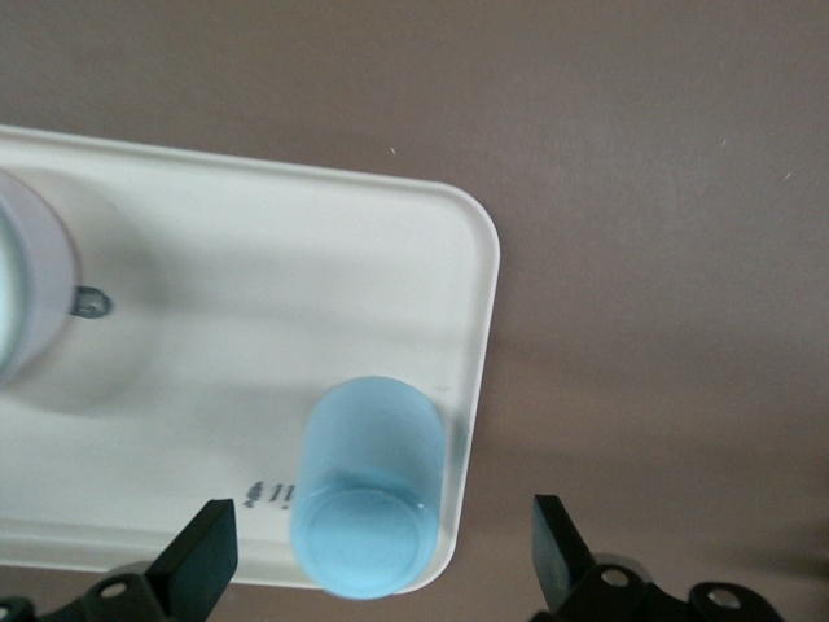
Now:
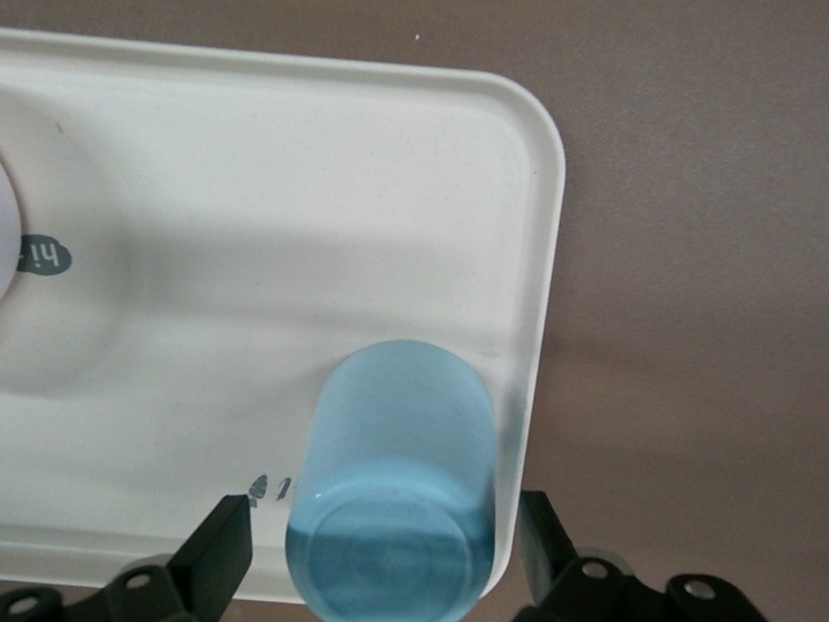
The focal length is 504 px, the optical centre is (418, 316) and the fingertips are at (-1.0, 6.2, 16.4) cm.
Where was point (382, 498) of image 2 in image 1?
[359, 496]
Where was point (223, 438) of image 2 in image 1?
[228, 451]
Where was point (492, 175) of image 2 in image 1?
[446, 254]
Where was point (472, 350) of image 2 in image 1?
[429, 385]
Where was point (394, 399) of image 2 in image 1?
[369, 424]
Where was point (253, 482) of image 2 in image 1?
[251, 487]
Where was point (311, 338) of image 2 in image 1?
[303, 373]
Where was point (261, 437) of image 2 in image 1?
[259, 451]
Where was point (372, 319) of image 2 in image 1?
[352, 359]
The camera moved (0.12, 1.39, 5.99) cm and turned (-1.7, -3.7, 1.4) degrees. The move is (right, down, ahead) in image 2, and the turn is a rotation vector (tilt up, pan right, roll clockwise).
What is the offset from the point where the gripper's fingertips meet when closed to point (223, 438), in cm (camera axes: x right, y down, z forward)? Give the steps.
Same point in image 1: (228, 451)
Lens distortion: small
With the camera's turn undone = (228, 451) rotated by (1.7, 3.7, -1.4) degrees = (269, 436)
Disparity in x = 269 - 223 = 46 px
Pixels from centre = 269 - 418 = -149 px
Depth = (focal length × move right - pixels from centre × move ahead) / disparity = (504 × 0.12 - (-149) × 5.99) / 46 = (60.48 - (-892.51)) / 46 = 952.99 / 46 = 20.7 cm
Right of the camera = (x - centre x) × depth / focal length = (223 - 418) × 20.7 / 504 = -8.0 cm
Down from the camera = (y - centre y) × depth / focal length = (438 - 316) × 20.7 / 504 = 5.0 cm
From the fingertips = (right, down, depth) - fingertips = (-8.0, 5.0, 20.7) - (-1.0, 6.2, 16.4) = (-7.0, -1.2, 4.3) cm
If I closed now, would that point be between the fingertips? no
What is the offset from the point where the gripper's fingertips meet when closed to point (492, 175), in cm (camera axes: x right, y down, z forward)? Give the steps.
Same point in image 1: (446, 254)
Lens distortion: small
With the camera's turn undone = (446, 254) rotated by (1.7, 3.7, -1.4) degrees = (477, 237)
Disparity in y = 237 - 175 = 62 px
Pixels from centre = 237 - 316 = -79 px
Depth = (focal length × move down - pixels from centre × move ahead) / disparity = (504 × 1.39 - (-79) × 5.99) / 62 = (700.56 - (-473.21)) / 62 = 1173.77 / 62 = 18.9 cm
Right of the camera = (x - centre x) × depth / focal length = (492 - 418) × 18.9 / 504 = 2.8 cm
Down from the camera = (y - centre y) × depth / focal length = (175 - 316) × 18.9 / 504 = -5.3 cm
From the fingertips = (right, down, depth) - fingertips = (2.8, -5.3, 18.9) - (-1.0, 6.2, 16.4) = (3.8, -11.5, 2.5) cm
If I closed now, would that point be between the fingertips? no
